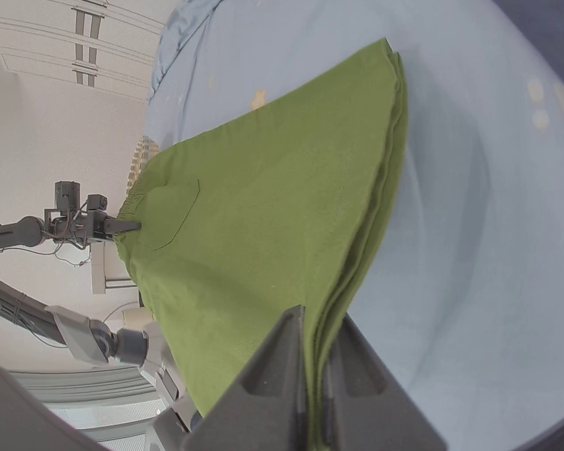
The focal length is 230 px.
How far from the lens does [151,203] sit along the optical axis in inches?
15.55

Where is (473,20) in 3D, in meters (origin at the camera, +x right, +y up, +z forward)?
(0.130, 0.137, 0.084)

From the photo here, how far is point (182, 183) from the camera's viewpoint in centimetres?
34.9

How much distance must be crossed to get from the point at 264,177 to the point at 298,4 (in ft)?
0.80

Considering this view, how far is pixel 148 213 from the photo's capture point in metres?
0.40

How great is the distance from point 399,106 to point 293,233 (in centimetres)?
11.9

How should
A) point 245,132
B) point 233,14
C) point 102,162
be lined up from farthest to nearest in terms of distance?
point 102,162 → point 233,14 → point 245,132

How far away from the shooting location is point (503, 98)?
3.27 inches

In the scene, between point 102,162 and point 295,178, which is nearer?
point 295,178

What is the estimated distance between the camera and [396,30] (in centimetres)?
13.0

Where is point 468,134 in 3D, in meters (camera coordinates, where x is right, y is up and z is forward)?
(0.111, 0.051, 0.103)

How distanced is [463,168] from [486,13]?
11.8cm

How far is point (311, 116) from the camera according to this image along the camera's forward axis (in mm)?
183

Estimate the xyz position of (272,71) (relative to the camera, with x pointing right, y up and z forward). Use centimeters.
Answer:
(-1.6, 19.3, 25.1)

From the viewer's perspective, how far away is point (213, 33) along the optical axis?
44.7 centimetres

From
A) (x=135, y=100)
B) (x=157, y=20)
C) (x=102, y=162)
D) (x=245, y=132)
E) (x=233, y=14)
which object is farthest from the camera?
(x=102, y=162)

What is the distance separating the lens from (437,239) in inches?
4.81

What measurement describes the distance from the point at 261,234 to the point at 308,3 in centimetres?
28.6

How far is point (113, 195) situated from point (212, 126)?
3.13m

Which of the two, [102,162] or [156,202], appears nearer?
[156,202]

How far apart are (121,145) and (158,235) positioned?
2.75m

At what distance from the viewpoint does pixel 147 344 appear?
0.47 m

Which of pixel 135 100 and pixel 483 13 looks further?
pixel 135 100
